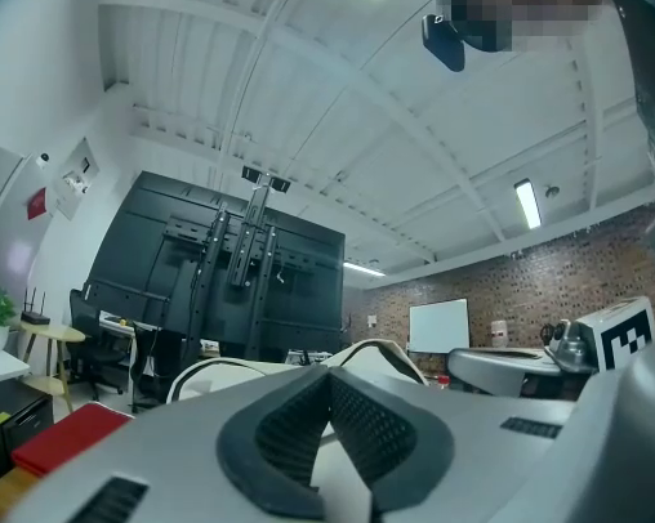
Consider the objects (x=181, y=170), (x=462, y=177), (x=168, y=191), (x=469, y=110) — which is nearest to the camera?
(x=168, y=191)

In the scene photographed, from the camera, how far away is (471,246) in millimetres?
3507

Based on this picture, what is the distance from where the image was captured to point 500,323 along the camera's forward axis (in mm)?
2455

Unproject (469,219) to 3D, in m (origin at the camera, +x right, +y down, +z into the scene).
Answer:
(2.419, -0.728, 2.852)

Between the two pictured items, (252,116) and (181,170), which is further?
(181,170)

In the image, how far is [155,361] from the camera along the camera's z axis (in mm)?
1150

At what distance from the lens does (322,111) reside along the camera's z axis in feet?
5.203

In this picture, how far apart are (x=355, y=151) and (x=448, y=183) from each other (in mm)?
1307

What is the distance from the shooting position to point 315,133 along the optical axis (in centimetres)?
182.3

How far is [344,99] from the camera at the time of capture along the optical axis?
1463 millimetres

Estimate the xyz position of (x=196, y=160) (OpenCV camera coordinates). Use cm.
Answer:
(-165.0, -129.6, 204.0)

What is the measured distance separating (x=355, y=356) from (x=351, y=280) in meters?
5.368

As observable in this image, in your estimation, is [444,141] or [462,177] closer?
[444,141]

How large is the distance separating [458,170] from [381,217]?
4.666 feet

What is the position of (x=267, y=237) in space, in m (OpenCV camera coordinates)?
(-0.256, -0.103, 0.807)

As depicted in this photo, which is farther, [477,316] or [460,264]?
[460,264]

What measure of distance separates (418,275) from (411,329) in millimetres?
1441

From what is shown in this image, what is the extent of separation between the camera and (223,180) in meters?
2.525

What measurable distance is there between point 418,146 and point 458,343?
296.3 centimetres

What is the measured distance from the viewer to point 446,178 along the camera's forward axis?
7.063 ft

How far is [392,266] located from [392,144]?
362.9 cm

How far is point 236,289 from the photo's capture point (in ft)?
2.485

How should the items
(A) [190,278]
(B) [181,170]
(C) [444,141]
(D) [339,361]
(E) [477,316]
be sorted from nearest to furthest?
(D) [339,361]
(A) [190,278]
(C) [444,141]
(B) [181,170]
(E) [477,316]
